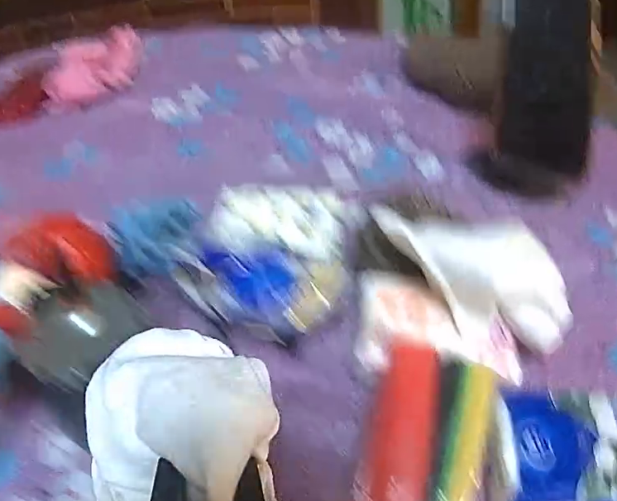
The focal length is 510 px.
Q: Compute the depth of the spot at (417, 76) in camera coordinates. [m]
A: 0.533 m.
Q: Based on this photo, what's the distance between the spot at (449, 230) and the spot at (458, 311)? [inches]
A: 1.5 in.
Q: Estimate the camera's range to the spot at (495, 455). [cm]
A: 19.1 cm.
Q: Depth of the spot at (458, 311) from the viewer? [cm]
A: 23.1 cm.
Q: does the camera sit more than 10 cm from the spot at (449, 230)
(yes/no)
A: Yes.
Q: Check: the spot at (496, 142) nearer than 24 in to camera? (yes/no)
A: Yes.
